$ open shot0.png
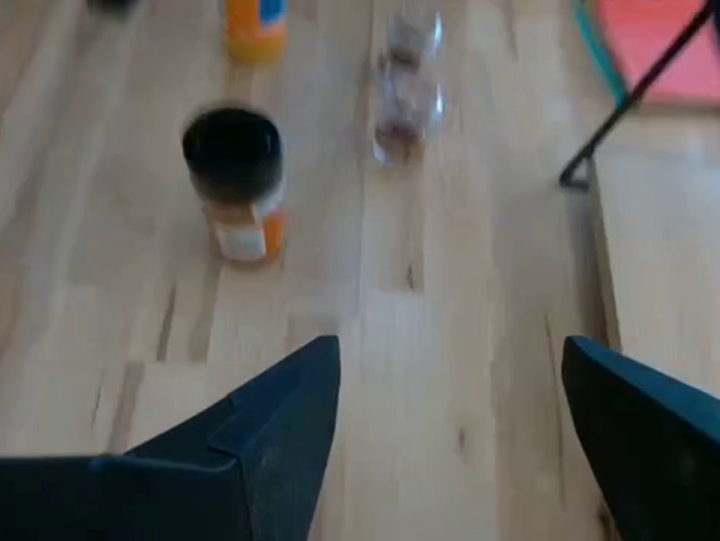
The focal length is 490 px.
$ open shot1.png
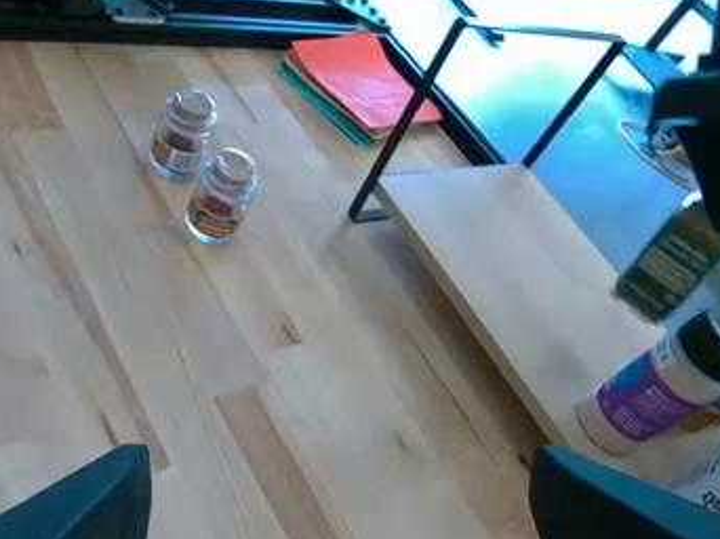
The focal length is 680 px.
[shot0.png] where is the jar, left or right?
Left
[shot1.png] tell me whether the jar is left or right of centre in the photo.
Left
